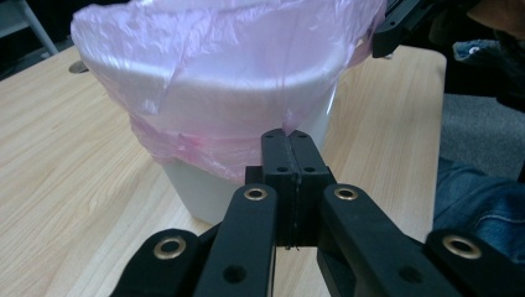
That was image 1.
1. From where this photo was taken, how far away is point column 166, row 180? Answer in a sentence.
The range from the camera to point column 166, row 180 is 26.6cm.
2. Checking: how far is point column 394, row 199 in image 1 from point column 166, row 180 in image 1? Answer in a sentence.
Going straight from point column 394, row 199 in image 1 to point column 166, row 180 in image 1 covers 21.5cm.
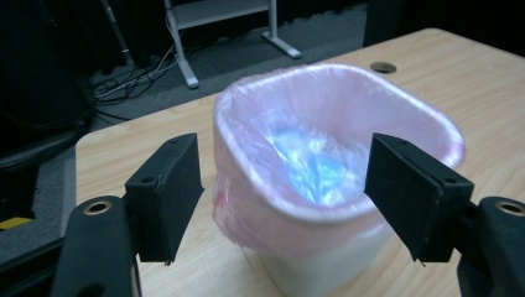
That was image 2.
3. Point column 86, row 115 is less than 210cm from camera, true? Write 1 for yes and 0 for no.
1
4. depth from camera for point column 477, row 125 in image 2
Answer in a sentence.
From where the picture was taken, point column 477, row 125 in image 2 is about 39.1cm away.
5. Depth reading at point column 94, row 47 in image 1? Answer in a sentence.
The distance between the lens and point column 94, row 47 in image 1 is 12.2cm.
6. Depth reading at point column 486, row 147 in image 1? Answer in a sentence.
Measured from the camera, point column 486, row 147 in image 1 is 106.5cm away.
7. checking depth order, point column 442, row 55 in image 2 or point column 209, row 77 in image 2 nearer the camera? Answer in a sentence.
Comparing point column 442, row 55 in image 2 and point column 209, row 77 in image 2, the smaller distance from the camera belongs to point column 442, row 55 in image 2.
